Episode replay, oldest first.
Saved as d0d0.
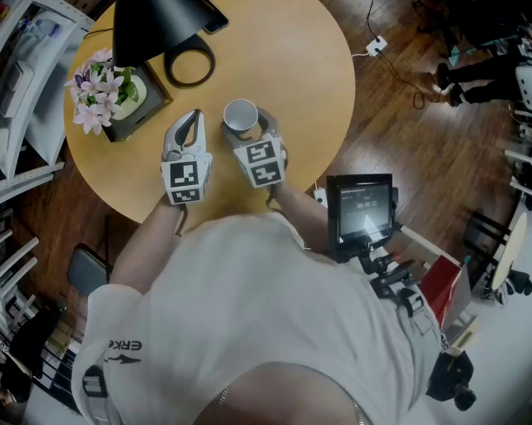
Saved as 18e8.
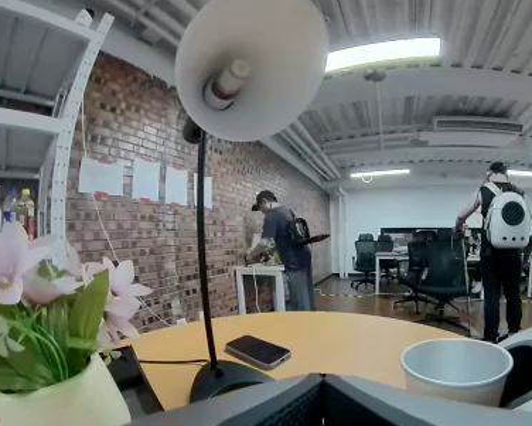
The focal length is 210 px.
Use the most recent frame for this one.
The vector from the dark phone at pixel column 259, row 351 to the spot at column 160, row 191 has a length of 5.1 feet.
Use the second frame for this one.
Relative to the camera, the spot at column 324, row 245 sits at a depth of 16.3 feet.
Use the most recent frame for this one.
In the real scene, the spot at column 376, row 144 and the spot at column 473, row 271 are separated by 9.0 feet, point to point.
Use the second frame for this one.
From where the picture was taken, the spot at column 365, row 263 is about 13.0 feet away.
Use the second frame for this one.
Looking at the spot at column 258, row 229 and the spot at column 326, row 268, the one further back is the spot at column 326, row 268.
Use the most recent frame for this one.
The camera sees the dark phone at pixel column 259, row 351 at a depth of 1.2 feet.
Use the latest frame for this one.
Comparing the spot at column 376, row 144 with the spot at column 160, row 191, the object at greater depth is the spot at column 376, row 144.
